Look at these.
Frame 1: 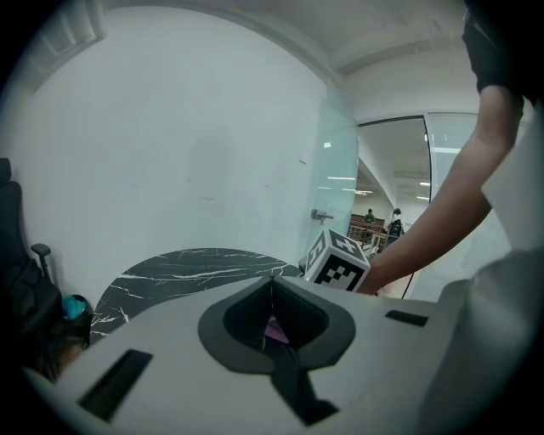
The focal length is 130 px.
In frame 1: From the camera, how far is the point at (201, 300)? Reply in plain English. The depth is 0.065m.
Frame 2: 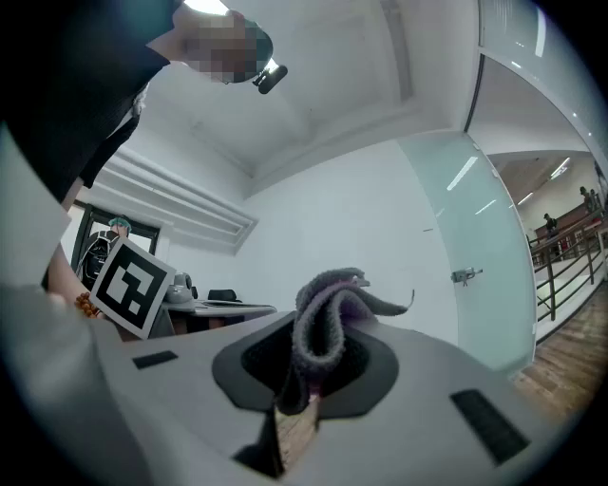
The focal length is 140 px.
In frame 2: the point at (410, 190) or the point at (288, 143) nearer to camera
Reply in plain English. The point at (410, 190) sits closer.
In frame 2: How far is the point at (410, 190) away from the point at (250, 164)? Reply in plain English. Looks like 2.623m.
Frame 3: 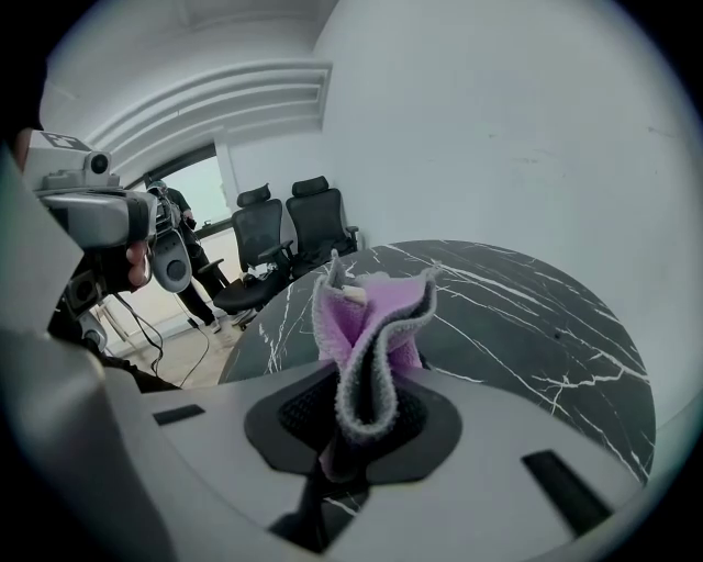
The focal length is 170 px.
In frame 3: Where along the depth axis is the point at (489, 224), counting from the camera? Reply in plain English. I'd say 0.457m.
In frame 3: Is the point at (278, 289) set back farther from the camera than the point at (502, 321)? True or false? True
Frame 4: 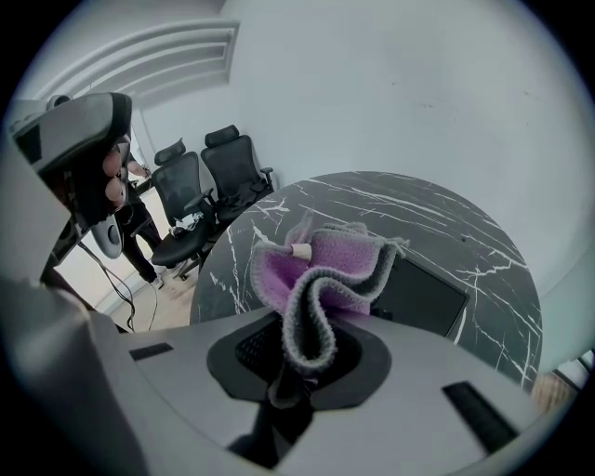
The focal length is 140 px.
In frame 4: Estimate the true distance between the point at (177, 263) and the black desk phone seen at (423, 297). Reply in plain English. My estimate is 1.211m.
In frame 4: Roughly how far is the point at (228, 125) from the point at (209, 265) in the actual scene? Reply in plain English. It's about 1.623m.
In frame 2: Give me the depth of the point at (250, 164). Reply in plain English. 2.438m or so.
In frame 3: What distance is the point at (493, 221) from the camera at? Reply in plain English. 0.440m.
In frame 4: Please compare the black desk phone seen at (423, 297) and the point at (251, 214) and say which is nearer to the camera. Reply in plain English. The nearer one is the black desk phone seen at (423, 297).
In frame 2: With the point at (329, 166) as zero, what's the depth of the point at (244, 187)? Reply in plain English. 0.701m farther.
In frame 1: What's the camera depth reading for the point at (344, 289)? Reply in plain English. About 0.131m.
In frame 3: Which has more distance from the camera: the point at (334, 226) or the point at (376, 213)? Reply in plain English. Looks like the point at (334, 226).
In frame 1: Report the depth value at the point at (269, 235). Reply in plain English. Estimated at 0.905m.
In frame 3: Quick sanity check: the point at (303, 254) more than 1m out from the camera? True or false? True
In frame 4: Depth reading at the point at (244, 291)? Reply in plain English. The depth is 0.209m.
